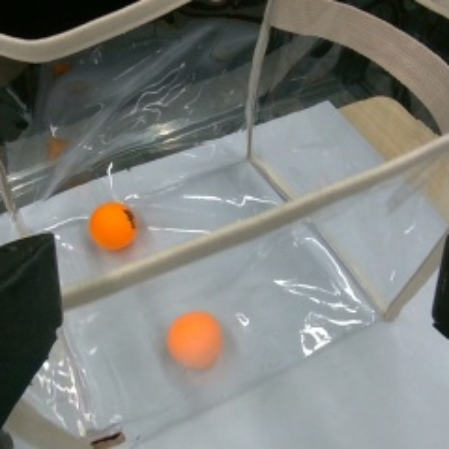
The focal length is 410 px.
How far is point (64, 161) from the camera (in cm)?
32.9
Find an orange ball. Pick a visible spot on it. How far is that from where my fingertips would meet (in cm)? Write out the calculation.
Where the fingertips would meet: pixel (244, 247), depth ≈ 11.2 cm
Orange ball: pixel (195, 341), depth ≈ 28.8 cm
Ahead = object depth − fingertip depth = 28.8 − 11.2 = 17.6 cm
Right of the fingertips ≈ -2.1 cm
Down from the fingertips ≈ 7.7 cm
Distance = √(ahead² + right² + down²) = √(17.6² + (-2.1)² + 7.7²) = 19.3 cm
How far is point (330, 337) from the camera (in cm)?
31.5
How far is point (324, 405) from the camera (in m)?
0.288
